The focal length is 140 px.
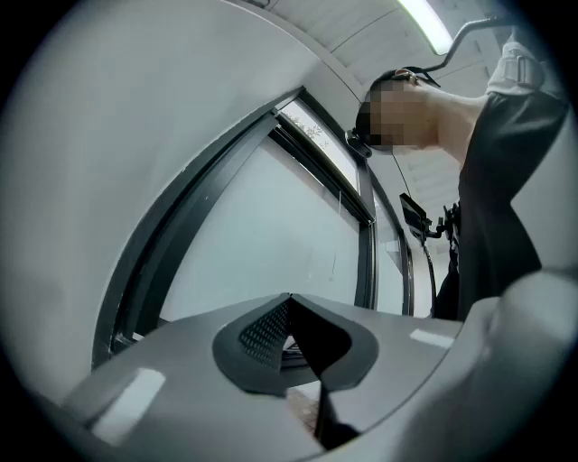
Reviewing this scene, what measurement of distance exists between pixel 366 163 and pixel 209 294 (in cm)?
161.2

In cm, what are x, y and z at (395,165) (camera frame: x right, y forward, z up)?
(123.4, 126.6, 75.2)

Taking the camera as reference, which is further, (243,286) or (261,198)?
(261,198)

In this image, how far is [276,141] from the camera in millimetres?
533

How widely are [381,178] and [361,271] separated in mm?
1371

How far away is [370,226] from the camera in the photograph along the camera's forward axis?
2.717ft

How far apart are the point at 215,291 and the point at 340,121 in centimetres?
158.6

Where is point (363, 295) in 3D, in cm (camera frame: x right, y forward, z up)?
(40.3, 64.3, -35.6)

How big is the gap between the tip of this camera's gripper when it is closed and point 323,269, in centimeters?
47.9

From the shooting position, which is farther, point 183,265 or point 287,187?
point 287,187

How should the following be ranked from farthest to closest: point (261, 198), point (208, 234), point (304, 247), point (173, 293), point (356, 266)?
point (356, 266)
point (304, 247)
point (261, 198)
point (208, 234)
point (173, 293)

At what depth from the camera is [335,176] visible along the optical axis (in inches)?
24.22

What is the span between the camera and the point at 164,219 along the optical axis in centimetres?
20.1

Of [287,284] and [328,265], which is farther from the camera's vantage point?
[328,265]

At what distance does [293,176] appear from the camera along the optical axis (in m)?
0.570

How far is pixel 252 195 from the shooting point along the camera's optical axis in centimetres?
42.1

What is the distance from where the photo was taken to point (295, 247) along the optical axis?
1.595ft

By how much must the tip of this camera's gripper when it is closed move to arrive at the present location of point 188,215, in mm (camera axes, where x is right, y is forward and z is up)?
(-201, 117, 82)

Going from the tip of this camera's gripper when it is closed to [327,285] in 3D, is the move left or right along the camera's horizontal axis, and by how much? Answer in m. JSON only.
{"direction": "right", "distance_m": 0.155}

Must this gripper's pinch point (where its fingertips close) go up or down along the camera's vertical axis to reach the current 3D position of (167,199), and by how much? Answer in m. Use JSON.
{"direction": "up", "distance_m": 0.109}

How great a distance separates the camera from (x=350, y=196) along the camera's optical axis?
69.6cm

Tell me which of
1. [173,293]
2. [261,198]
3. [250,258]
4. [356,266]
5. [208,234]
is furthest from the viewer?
[356,266]

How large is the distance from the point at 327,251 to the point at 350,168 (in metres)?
1.026

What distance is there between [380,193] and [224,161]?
190.5cm

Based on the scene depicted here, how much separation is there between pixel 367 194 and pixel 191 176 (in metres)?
1.163

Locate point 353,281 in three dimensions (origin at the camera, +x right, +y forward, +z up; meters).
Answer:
(0.357, 0.687, -0.284)

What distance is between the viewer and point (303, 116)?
0.927m
